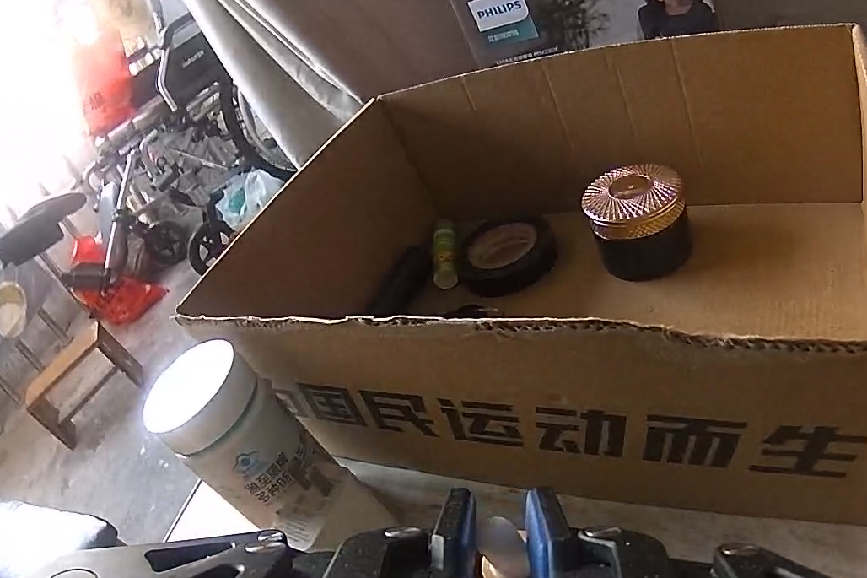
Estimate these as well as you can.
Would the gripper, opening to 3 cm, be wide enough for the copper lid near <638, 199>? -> No.
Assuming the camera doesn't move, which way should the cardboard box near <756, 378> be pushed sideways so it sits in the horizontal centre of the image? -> Left.
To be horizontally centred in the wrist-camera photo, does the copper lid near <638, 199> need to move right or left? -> Left.
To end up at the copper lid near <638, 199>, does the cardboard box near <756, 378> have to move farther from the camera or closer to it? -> Farther.
